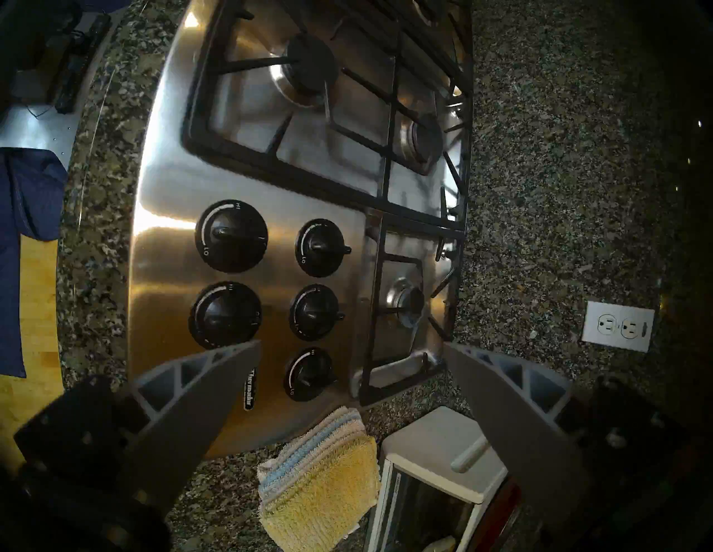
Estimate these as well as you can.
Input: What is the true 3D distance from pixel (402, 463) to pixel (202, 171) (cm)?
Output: 47.7
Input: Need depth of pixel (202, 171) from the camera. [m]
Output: 0.224
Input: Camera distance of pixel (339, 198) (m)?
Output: 0.325
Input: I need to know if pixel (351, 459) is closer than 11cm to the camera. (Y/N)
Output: N
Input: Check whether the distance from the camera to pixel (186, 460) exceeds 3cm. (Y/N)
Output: Y
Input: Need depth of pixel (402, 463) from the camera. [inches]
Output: 15.7
